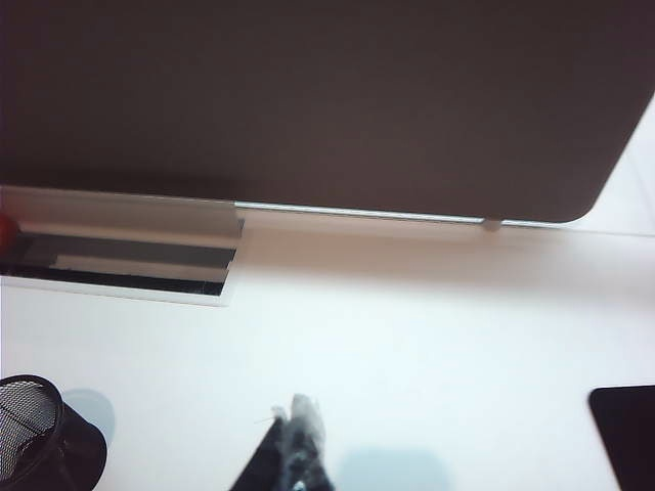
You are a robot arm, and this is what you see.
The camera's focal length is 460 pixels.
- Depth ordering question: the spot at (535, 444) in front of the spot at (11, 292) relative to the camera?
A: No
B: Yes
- B
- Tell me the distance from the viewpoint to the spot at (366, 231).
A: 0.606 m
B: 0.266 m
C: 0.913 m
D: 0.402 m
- A
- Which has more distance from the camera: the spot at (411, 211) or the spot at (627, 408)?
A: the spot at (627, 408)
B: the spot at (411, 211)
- B
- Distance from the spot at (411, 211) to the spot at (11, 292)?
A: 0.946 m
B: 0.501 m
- B
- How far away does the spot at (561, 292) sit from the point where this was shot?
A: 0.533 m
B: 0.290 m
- A
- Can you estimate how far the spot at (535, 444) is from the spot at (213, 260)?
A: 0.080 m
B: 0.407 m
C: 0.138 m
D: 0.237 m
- B
